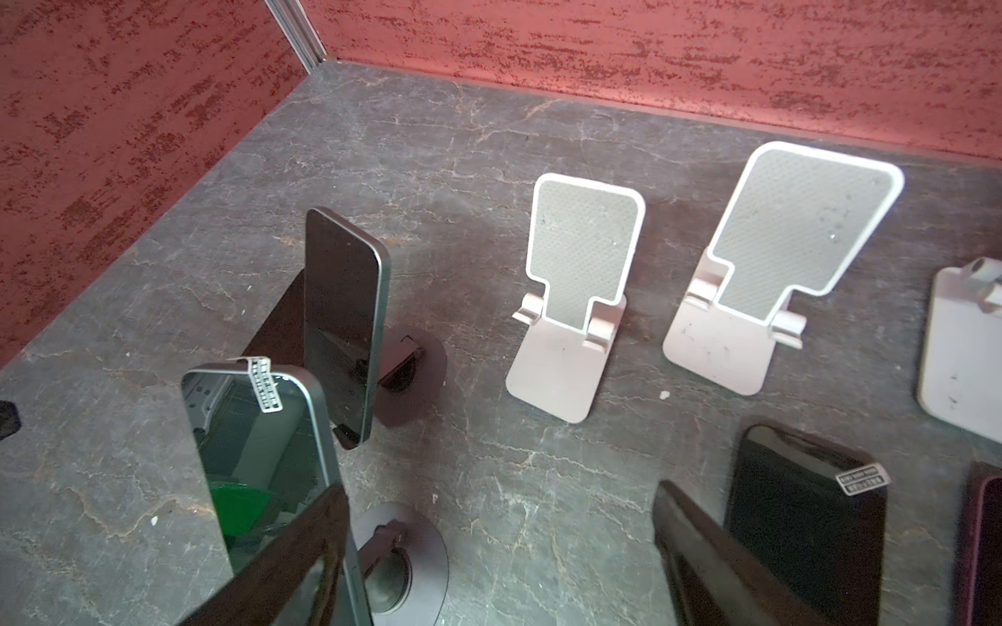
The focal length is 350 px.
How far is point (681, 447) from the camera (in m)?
0.24
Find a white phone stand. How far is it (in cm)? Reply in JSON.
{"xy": [586, 214], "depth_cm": 20.9}
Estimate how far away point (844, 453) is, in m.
0.22
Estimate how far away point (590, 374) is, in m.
0.27
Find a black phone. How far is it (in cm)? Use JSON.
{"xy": [812, 531], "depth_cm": 20.2}
